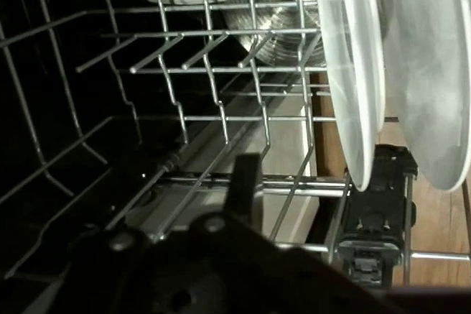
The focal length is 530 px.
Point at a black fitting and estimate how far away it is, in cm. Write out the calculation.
Pixel: (376, 228)
Edge pixels: (341, 204), (412, 224)
Size in the image = √((412 − 341)² + (224 − 204)²) = 74 px
Actual size ≈ 5.4 cm
Depth = focal length × actual size / size in the image = 530 × 5.4 / 74 = 38.7 cm
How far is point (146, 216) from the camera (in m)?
0.426
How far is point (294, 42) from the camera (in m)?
0.458
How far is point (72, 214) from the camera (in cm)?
40.2
